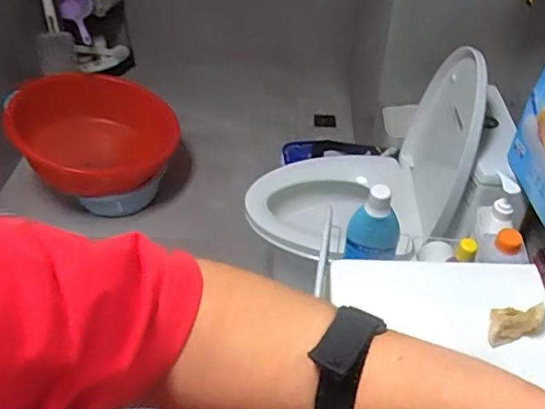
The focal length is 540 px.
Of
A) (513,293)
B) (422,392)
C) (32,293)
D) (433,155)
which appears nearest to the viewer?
(32,293)

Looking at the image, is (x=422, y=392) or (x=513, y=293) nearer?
(x=422, y=392)

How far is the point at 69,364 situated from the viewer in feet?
0.815

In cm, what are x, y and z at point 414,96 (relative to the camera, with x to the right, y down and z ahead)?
(42.4, -32.3, 156.8)

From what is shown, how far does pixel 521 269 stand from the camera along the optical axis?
71.9 centimetres

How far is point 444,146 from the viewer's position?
1.364 metres

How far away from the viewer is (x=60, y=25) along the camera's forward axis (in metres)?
2.167

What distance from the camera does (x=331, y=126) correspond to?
2.290 meters

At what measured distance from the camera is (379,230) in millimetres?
951

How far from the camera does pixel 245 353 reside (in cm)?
28.9

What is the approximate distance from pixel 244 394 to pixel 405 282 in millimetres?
484

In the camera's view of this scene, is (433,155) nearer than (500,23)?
No

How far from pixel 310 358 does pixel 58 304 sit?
4.75 inches

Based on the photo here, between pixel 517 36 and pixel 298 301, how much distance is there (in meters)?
1.198

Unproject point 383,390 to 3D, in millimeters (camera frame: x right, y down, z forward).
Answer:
(56, 91, 269)

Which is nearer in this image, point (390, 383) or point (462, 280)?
point (390, 383)

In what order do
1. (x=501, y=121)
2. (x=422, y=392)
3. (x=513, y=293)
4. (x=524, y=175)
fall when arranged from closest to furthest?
(x=422, y=392) → (x=513, y=293) → (x=524, y=175) → (x=501, y=121)

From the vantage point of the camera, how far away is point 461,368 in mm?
269

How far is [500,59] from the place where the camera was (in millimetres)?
1328

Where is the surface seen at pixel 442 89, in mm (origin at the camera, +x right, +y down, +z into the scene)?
(423, -284, 1291)

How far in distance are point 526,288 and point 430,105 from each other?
756mm

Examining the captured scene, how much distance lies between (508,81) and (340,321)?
4.081 feet
